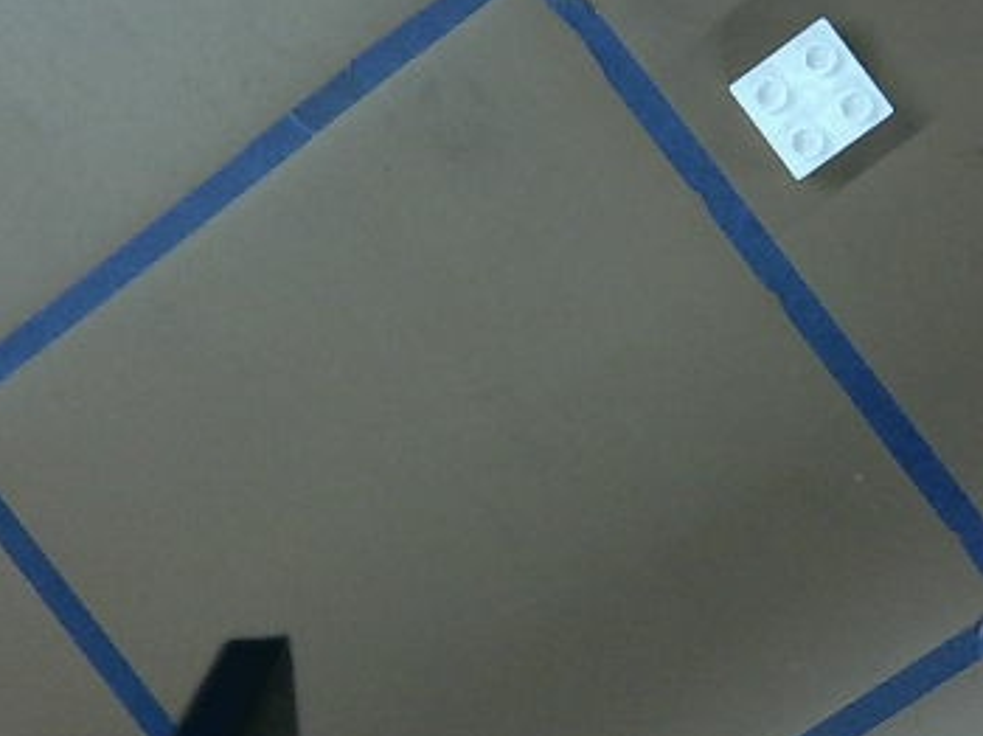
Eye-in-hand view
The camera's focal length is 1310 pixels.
the white block at (810, 96) horizontal side vs hand = right
up-down alignment to the white block at (810, 96), tool frame = up 62mm
forward reach from the jaw tips to the white block at (810, 96) = 195mm
